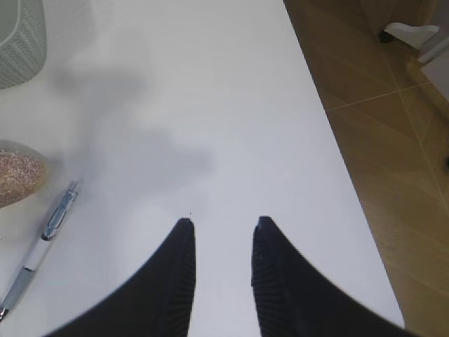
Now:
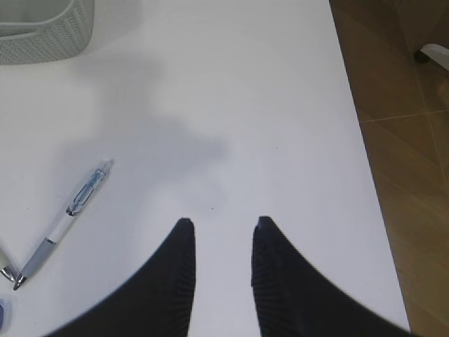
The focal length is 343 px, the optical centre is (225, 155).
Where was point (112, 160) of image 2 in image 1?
[82, 179]
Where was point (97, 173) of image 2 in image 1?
[68, 194]
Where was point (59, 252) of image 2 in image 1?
[39, 279]
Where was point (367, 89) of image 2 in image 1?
[338, 74]
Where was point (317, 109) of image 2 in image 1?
[282, 102]
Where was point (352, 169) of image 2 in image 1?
[323, 157]
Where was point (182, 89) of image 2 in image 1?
[145, 99]
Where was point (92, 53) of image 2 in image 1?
[49, 73]
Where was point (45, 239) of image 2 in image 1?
[23, 267]
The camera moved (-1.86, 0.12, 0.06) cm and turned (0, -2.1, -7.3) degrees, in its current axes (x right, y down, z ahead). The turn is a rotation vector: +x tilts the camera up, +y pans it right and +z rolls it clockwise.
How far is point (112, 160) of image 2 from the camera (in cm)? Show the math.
Same point in image 1: (82, 179)
Lens distortion: small
Corrected for the turn = (82, 179) rotated by (0, 2.1, 7.3) degrees = (95, 161)
Parallax in x = 95 − 112 = -17 px
Pixels from centre = 95 − 225 = -130 px
Depth = (focal length × move right − pixels from centre × move ahead) ÷ parallax = (343 × (-1.86) − (-130) × 0.06) ÷ (-17) = (-637.98 − (-7.8)) ÷ (-17) = -630.18 ÷ (-17) = 37.1 cm
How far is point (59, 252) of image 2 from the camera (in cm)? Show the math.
Same point in image 1: (39, 279)
Lens distortion: small
Corrected for the turn = (39, 279) rotated by (0, 2.1, 7.3) degrees = (41, 253)
Parallax in x = 41 − 59 = -18 px
Pixels from centre = 41 − 225 = -184 px
Depth = (focal length × move right − pixels from centre × move ahead) ÷ parallax = (343 × (-1.86) − (-184) × 0.06) ÷ (-18) = (-637.98 − (-11.04)) ÷ (-18) = -626.94 ÷ (-18) = 34.8 cm
